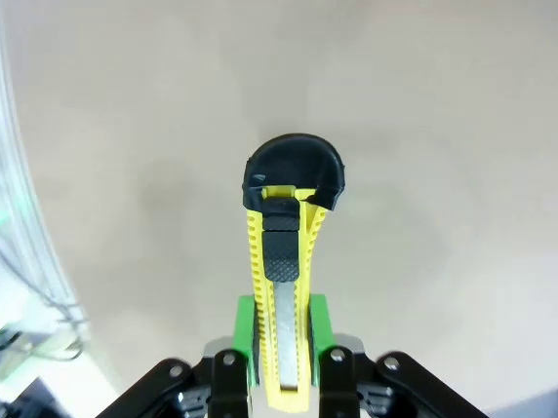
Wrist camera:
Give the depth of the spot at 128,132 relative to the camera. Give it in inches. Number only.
8.7
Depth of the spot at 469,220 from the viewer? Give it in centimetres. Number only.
23.6
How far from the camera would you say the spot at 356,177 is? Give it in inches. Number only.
9.0
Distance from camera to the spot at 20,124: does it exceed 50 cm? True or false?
False
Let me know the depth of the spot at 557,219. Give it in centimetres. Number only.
23.2
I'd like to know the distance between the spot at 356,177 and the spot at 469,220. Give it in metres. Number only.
0.095
